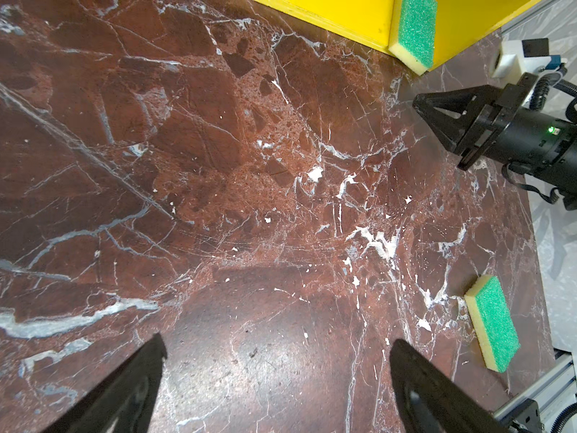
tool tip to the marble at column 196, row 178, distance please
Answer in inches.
6.2 in

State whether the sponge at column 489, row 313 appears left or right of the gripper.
right

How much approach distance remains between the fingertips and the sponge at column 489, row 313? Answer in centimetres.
19.9 cm

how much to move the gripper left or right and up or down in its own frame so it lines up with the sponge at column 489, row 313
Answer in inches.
right: 12.7 in, then down: 7.8 in

